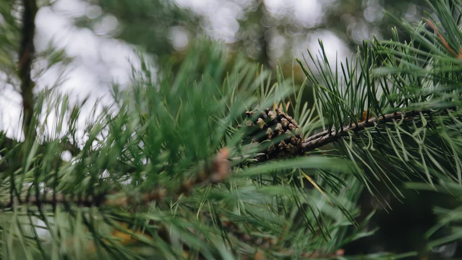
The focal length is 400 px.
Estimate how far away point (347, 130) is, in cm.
30.8
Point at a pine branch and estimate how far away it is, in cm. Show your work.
Pixel: (356, 128)
Endpoints: (301, 144), (431, 110)
Apparent size = √((431 − 301)² + (144 − 110)²) = 134 px
Real size ≈ 10.3 cm
Depth = focal length × real size / apparent size = 400 × 10.3 / 134 = 30.7 cm
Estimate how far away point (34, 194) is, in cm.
25.5
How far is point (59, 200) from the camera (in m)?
0.24
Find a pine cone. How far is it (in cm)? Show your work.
Pixel: (274, 133)
Endpoints: (245, 112), (300, 151)
Apparent size = √((300 − 245)² + (151 − 112)²) = 67 px
Real size ≈ 4.8 cm
Depth = focal length × real size / apparent size = 400 × 4.8 / 67 = 28.7 cm
